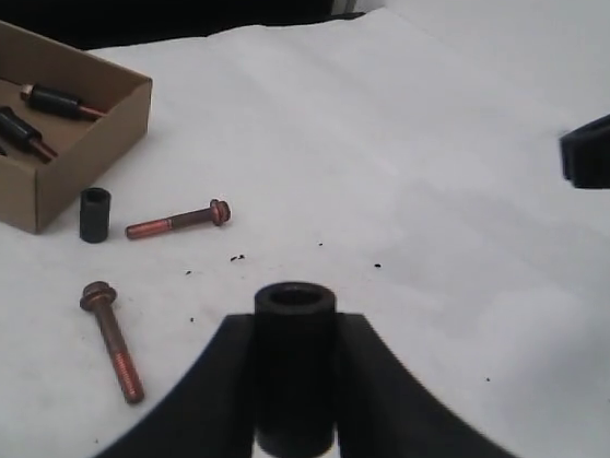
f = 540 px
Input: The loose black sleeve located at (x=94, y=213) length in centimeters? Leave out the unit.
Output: 3.6
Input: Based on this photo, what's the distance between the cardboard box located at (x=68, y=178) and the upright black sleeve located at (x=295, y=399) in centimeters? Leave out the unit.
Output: 29.2
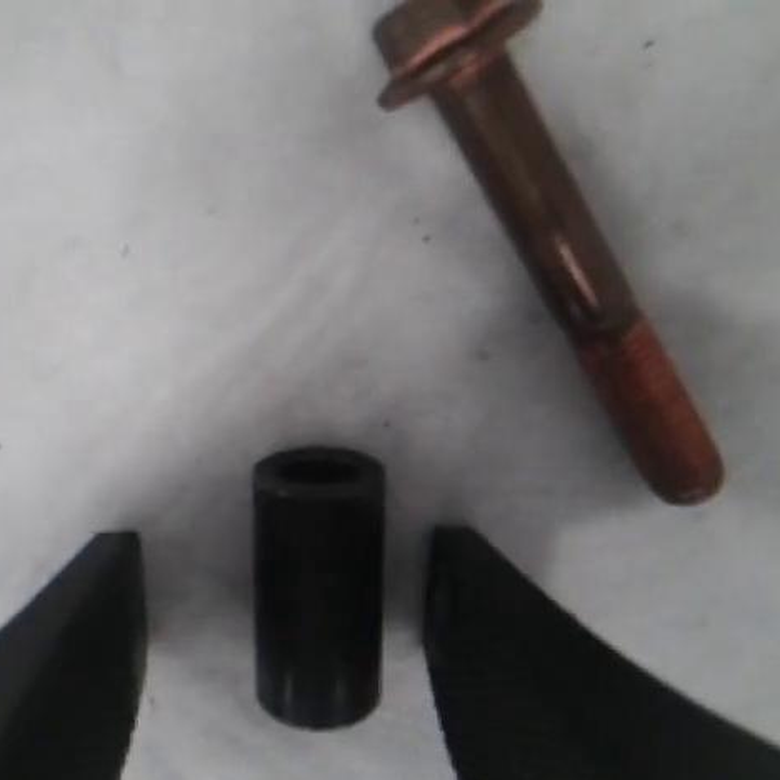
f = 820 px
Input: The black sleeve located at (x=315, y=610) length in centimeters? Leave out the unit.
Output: 3.8
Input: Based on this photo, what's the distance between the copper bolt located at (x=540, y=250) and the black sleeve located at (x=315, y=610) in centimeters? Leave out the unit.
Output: 5.4
